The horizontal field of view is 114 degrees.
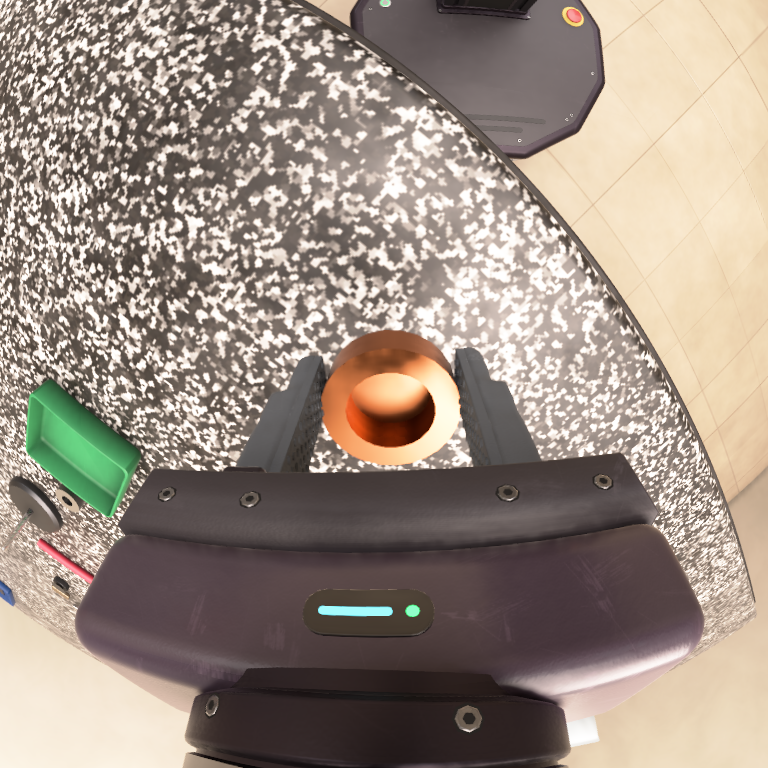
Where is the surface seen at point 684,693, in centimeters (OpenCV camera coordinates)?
(150.8, 155.4, 106.0)

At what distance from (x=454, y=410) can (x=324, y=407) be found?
52 mm

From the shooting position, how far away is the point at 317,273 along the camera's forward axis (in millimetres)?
221

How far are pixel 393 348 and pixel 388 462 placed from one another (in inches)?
2.13

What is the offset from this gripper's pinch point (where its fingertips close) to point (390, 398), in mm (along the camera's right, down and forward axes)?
(0, 11, 7)

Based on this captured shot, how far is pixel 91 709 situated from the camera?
735 mm

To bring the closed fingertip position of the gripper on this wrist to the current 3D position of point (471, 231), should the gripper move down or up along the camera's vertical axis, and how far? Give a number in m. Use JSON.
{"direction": "up", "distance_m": 0.082}

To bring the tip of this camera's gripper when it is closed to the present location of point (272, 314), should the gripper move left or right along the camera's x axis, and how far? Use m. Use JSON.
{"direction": "left", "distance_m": 0.073}

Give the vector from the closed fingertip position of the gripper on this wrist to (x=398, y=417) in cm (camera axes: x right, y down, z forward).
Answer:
(0.4, 2.0, 1.2)

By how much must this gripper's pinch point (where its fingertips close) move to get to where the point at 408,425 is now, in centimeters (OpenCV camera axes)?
(0.8, 2.4, 0.9)

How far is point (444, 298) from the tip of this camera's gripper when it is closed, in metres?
0.085

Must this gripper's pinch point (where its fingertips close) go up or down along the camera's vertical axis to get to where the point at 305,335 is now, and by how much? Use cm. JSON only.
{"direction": "up", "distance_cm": 2.6}

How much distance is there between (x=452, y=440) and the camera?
0.280 metres

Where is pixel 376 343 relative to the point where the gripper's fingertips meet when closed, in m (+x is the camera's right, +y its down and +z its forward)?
(-0.005, -0.010, -0.019)

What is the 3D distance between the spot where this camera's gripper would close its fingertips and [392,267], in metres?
0.083

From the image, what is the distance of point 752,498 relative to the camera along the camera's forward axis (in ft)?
4.578

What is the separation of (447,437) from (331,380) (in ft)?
0.176

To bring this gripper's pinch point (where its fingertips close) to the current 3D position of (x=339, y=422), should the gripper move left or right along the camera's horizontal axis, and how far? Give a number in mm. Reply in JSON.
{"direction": "left", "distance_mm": 21}

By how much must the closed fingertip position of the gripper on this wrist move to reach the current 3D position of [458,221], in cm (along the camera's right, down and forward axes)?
(4.0, -8.7, 3.9)

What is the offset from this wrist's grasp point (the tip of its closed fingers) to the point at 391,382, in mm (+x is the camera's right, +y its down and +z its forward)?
(1, 4, 3)
